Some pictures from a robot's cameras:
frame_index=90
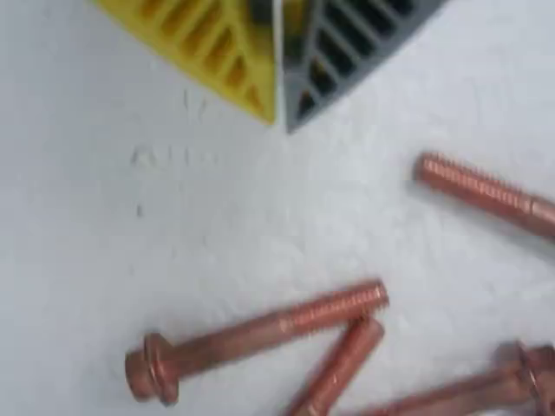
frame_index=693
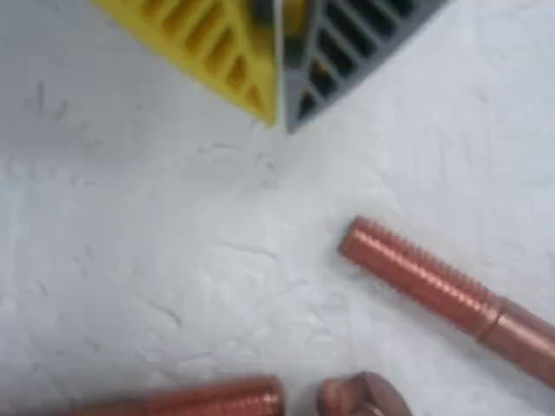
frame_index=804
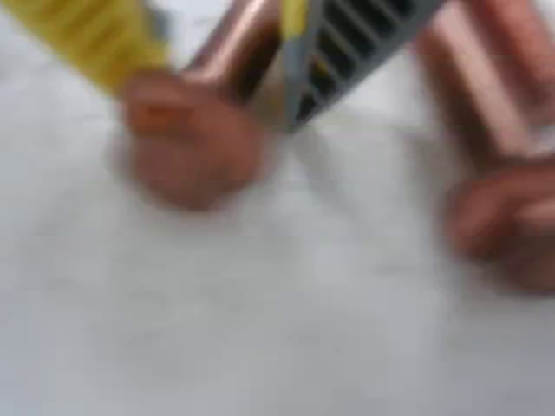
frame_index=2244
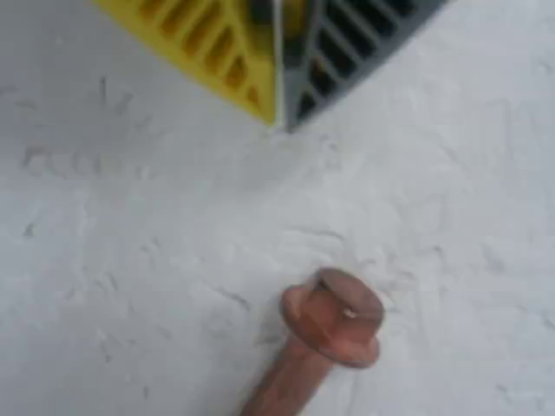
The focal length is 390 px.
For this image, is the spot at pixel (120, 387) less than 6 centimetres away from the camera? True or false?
false
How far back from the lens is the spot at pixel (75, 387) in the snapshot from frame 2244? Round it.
15 centimetres
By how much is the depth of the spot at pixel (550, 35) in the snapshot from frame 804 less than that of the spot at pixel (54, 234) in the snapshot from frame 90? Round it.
11 centimetres
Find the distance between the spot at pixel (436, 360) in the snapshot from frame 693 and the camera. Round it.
14 centimetres
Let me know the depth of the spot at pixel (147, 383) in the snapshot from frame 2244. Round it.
15 centimetres
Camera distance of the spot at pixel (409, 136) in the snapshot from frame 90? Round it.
18 centimetres
